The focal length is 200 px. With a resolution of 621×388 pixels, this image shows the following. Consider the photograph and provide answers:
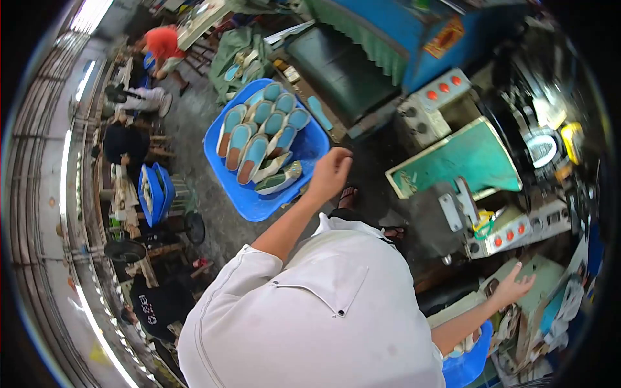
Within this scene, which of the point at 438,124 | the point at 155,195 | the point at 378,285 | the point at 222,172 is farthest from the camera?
the point at 155,195

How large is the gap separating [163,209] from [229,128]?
1.39 meters

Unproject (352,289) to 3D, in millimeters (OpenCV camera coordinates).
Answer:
(62, 131, 254)

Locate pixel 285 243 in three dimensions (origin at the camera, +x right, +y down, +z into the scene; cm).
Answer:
(-5.1, 10.4, 43.7)

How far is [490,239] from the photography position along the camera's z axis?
0.49 metres

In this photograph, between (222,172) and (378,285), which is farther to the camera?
(222,172)

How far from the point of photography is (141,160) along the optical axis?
1623 mm

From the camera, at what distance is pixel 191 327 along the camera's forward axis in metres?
0.16

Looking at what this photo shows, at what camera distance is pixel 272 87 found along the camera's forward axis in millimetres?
749

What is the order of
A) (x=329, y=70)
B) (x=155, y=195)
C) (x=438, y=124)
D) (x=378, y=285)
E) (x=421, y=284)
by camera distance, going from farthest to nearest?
(x=155, y=195) > (x=421, y=284) > (x=329, y=70) > (x=438, y=124) > (x=378, y=285)

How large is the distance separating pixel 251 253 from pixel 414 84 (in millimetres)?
755

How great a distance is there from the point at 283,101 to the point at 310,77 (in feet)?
0.81

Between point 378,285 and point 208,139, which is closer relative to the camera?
point 378,285

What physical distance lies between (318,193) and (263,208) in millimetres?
577

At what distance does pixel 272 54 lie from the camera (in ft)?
2.94

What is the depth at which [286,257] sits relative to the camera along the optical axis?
44.4 cm

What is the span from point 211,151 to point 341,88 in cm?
69.9

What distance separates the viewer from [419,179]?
2.281ft

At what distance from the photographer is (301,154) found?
0.92 meters

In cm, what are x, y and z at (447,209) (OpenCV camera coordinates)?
(32.0, 2.9, 37.5)

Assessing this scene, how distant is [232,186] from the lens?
3.028ft

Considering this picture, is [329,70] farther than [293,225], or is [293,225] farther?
[329,70]

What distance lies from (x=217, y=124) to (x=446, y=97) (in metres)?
1.04
